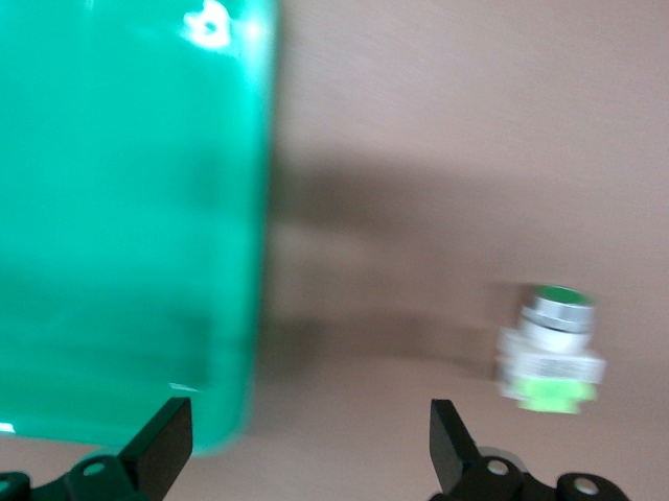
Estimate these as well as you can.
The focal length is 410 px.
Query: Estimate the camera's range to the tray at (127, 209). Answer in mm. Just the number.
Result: 211
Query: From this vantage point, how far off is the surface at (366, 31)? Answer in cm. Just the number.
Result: 18.1
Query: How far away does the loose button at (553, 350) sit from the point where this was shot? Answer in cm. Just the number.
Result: 21.0
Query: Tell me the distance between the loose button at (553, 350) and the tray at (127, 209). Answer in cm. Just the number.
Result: 23.5
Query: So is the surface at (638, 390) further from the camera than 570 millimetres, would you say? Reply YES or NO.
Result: NO.
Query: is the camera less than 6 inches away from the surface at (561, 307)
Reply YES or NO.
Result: NO.
